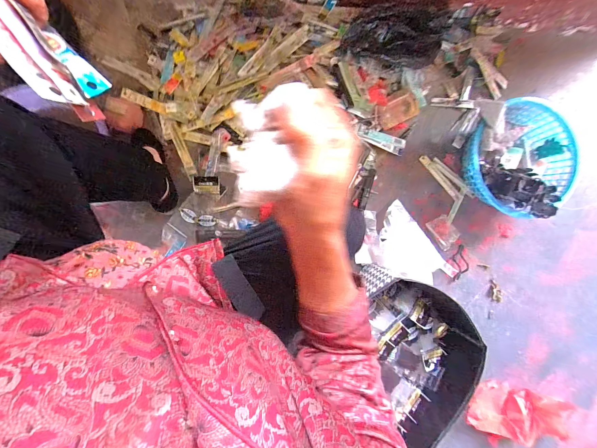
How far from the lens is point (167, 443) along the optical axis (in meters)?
0.123

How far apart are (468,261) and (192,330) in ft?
2.747

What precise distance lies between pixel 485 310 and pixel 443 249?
0.248 meters

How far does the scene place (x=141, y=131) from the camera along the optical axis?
0.701 m

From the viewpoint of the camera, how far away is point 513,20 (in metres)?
0.786

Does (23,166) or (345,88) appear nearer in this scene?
(23,166)

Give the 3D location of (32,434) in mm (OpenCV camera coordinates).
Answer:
(-118, 93, 115)

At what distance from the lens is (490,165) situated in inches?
26.98

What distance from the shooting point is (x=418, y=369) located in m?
0.700

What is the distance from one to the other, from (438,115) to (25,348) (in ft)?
3.175

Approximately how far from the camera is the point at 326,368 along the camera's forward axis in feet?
0.899

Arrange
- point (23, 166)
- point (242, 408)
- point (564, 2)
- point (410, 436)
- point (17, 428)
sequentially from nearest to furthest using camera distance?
point (17, 428)
point (242, 408)
point (23, 166)
point (410, 436)
point (564, 2)

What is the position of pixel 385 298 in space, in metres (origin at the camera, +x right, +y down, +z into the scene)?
(0.229, 0.198, 0.686)

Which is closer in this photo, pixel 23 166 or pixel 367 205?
pixel 23 166

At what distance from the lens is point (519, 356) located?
846 millimetres

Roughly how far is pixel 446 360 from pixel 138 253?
76.5cm

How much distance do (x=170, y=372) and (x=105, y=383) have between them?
0.033 meters

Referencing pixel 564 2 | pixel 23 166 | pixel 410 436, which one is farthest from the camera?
pixel 564 2

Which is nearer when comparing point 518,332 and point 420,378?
point 420,378

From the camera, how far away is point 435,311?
73.8cm

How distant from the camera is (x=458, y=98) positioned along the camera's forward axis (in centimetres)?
80.1

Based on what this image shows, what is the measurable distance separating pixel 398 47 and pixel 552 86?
0.547 meters

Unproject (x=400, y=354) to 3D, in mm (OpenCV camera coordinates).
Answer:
(275, 351, 695)
